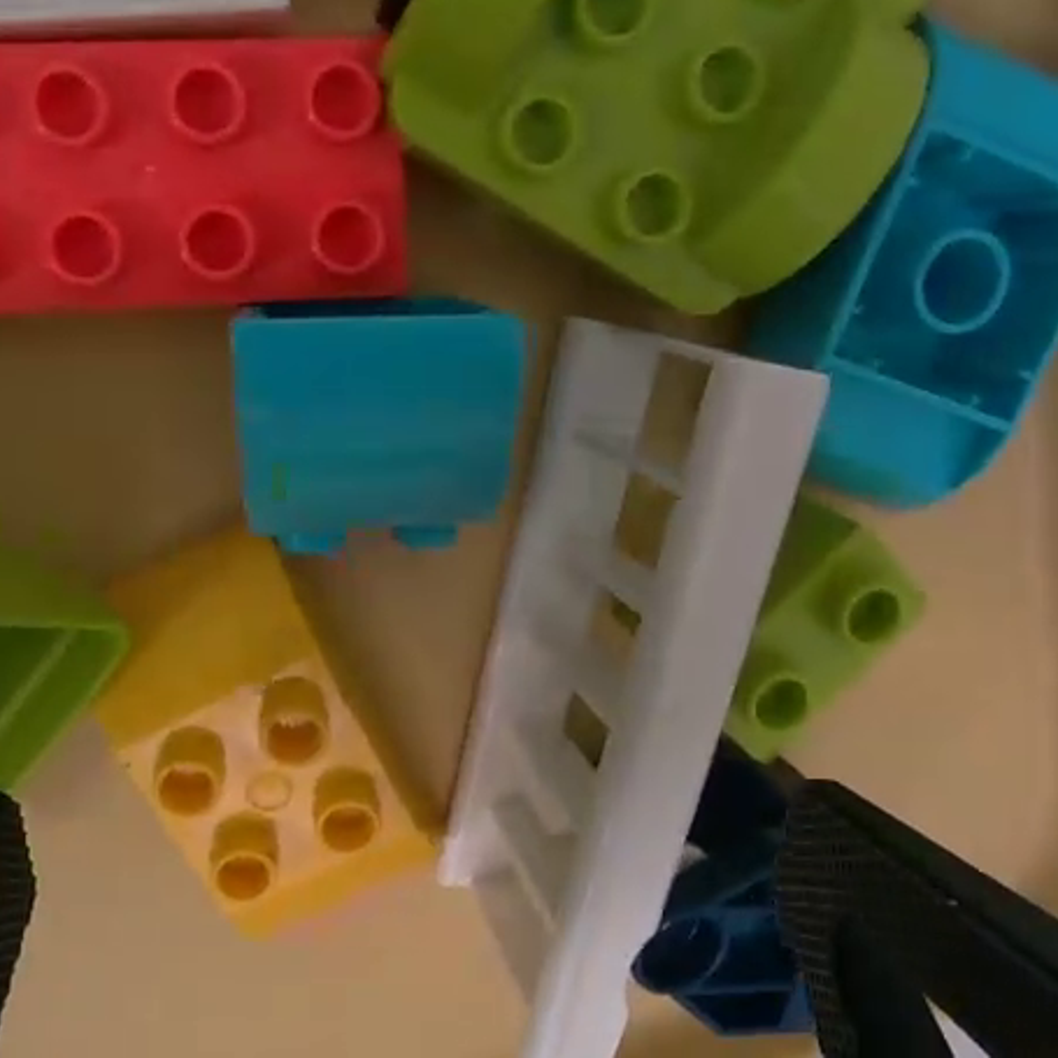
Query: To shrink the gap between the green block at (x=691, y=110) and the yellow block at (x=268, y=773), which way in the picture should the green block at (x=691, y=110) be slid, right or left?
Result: left
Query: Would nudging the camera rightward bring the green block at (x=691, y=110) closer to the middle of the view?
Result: yes
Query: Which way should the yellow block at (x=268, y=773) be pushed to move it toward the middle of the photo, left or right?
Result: right
